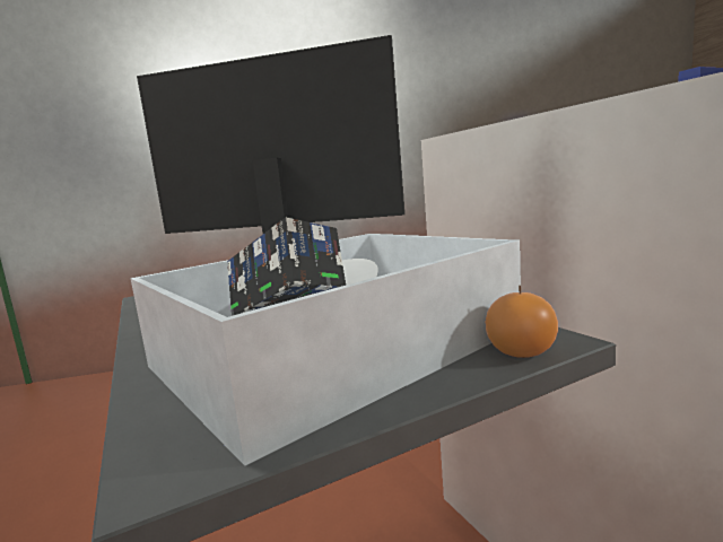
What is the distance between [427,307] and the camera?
0.468m

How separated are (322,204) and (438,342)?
1.791 feet

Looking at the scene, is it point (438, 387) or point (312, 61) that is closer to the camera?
point (438, 387)

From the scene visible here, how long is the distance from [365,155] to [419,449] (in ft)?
4.717

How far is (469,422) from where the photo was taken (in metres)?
0.424

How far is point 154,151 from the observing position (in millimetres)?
1000

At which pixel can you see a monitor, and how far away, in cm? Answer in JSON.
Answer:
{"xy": [277, 138], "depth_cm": 94.1}

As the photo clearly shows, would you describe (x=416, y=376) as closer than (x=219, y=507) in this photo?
No

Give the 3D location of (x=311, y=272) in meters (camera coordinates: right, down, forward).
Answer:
(-0.048, 0.002, 0.422)

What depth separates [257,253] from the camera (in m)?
0.457

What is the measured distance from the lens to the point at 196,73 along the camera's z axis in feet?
3.100

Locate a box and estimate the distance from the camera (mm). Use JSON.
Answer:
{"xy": [285, 265], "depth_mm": 417}

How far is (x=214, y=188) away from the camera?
99.2 cm

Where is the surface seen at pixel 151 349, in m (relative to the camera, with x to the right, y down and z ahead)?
(-0.258, 0.097, 0.540)

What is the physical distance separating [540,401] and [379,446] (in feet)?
2.820

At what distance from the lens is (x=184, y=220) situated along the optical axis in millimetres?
1022

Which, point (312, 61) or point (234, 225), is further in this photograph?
point (234, 225)

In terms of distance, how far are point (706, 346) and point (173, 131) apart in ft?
3.682

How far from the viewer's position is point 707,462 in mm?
773
